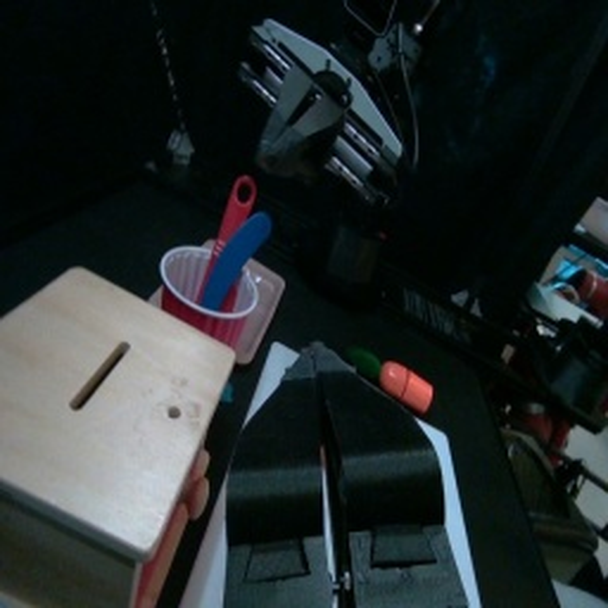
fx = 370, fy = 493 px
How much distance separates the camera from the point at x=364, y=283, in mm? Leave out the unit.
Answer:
642
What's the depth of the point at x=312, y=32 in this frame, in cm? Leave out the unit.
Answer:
69.8
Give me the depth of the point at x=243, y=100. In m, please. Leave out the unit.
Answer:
0.765
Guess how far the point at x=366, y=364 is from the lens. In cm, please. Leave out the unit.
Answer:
50.7
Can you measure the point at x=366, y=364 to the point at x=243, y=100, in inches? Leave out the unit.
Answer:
19.8
